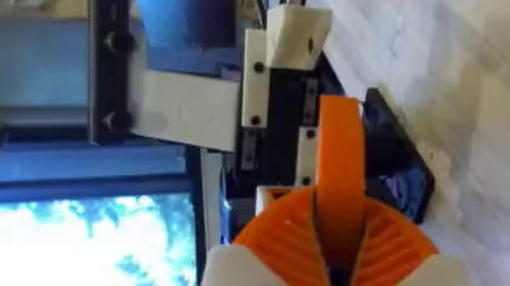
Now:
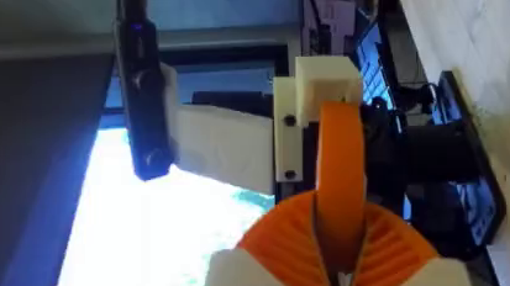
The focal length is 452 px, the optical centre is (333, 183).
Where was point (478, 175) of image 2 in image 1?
[409, 161]
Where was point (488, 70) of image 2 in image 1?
[410, 73]
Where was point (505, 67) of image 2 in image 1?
[425, 63]
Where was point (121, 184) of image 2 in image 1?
[3, 265]
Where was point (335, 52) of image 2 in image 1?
hidden
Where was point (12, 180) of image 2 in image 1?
out of view
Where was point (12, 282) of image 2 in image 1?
out of view
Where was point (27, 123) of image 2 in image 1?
out of view
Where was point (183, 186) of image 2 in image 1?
[78, 266]
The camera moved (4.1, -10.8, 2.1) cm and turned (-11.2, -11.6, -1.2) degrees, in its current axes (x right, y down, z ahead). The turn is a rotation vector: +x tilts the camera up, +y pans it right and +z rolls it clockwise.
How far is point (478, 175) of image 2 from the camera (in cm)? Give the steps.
In image 1: (409, 161)
Lens distortion: small
With the camera's turn undone = (409, 161) rotated by (11.2, 11.6, 1.2) degrees = (513, 69)
Parallax in y = 69 - 175 = -106 px
Pixels from centre = 69 - 183 = -114 px
Depth = (focal length * move down - pixels from centre * move ahead) / parallax = (452 * (-10.8) - (-114) * 2.1) / (-106) = (-4881.6 - (-239.4)) / (-106) = -4642.2 / (-106) = 43.8 cm
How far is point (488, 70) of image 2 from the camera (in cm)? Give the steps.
In image 1: (410, 73)
Lens distortion: small
With the camera's turn undone = (410, 73) rotated by (11.2, 11.6, 1.2) degrees = (523, -34)
Parallax in y = -34 - 70 = -104 px
Pixels from centre = -34 - 183 = -217 px
Depth = (focal length * move down - pixels from centre * move ahead) / parallax = (452 * (-10.8) - (-217) * 2.1) / (-104) = (-4881.6 - (-455.7)) / (-104) = -4425.9 / (-104) = 42.6 cm
